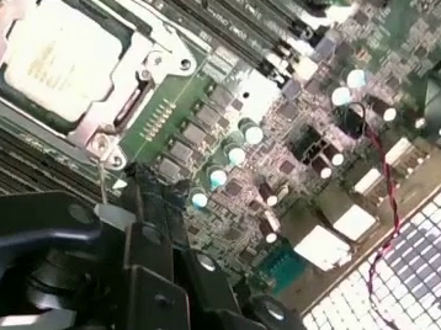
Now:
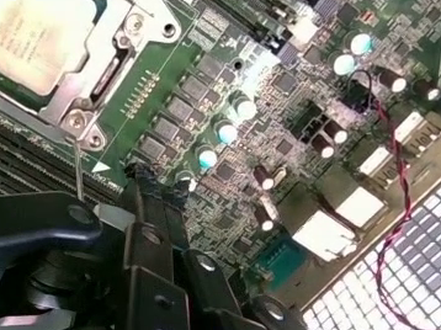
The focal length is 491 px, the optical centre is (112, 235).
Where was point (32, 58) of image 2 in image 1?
[63, 88]
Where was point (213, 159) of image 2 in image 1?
[223, 178]
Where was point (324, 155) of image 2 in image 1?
[323, 175]
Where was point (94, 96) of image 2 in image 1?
[117, 122]
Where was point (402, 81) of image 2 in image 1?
[392, 111]
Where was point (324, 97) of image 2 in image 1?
[323, 124]
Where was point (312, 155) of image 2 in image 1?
[312, 175]
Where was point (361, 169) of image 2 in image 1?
[356, 188]
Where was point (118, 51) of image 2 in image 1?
[140, 82]
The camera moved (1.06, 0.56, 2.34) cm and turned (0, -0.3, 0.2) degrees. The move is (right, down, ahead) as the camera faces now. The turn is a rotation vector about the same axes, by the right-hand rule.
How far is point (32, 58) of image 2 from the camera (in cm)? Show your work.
Same point in image 1: (63, 88)
Lens distortion: small
Without the rotation = (63, 88) rotated by (0, 0.3, -0.2) degrees = (65, 88)
Shift in x = 65 - 32 = 33 px
Pixels from centre = 65 - 112 = -47 px
Depth = (focal length × move right - pixels from centre × move ahead) / shift = (491 × 1.06 - (-47) × 2.34) / 33 = (520.46 - (-109.98)) / 33 = 630.44 / 33 = 19.1 cm
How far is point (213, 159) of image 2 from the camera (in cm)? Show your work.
Same point in image 1: (223, 178)
Lens distortion: small
Without the rotation = (223, 178) rotated by (0, 0.3, -0.2) degrees = (226, 178)
Shift in y = 178 - 159 = 19 px
Pixels from centre = 178 - 235 = -57 px
Depth = (focal length × move down - pixels from centre × move ahead) / shift = (491 × 0.56 - (-57) × 2.34) / 19 = (274.96 - (-133.38)) / 19 = 408.34 / 19 = 21.5 cm
